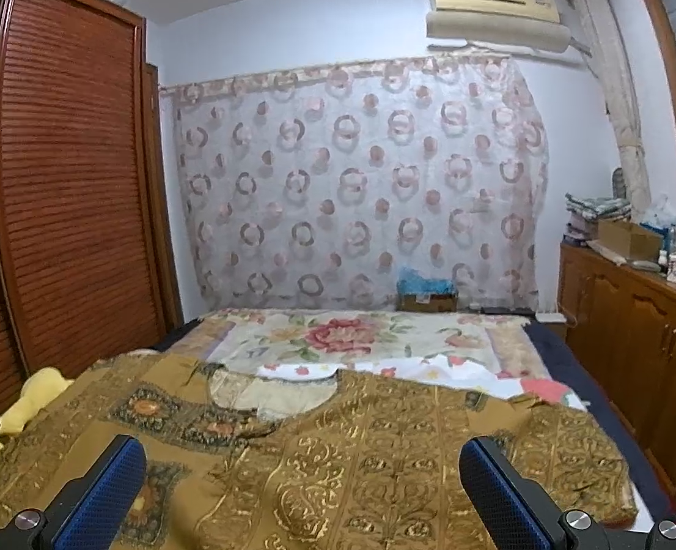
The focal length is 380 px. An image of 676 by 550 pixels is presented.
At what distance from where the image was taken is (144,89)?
124.7cm

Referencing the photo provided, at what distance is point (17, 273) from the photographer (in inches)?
28.31

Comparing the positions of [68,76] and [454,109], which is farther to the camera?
[454,109]

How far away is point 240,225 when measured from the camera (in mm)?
2223

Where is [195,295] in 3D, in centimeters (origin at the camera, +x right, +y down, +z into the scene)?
(-92.5, 12.1, 236.2)

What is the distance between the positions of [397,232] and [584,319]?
1.136 metres

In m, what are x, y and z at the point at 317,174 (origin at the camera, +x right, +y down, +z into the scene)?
(-0.108, -0.573, 2.100)

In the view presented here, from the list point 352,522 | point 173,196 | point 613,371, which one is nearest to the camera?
point 352,522

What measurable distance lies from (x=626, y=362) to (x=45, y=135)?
2208 mm

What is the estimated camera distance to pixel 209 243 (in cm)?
227.3

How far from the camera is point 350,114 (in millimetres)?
2002

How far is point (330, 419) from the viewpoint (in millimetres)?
376

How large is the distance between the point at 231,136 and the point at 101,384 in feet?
6.512

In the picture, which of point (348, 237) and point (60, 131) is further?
point (348, 237)

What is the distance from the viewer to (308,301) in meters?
2.254

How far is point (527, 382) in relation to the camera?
42.7 centimetres

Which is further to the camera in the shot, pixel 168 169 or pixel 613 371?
pixel 168 169

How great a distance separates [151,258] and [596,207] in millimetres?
2087

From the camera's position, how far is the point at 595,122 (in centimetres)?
175.3

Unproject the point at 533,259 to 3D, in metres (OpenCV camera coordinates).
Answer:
(1.124, -0.125, 1.979)

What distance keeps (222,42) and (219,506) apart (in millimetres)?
2508

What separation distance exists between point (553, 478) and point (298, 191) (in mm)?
2024

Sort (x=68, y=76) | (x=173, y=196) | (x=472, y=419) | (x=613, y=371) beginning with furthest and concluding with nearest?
(x=173, y=196) > (x=613, y=371) > (x=68, y=76) > (x=472, y=419)
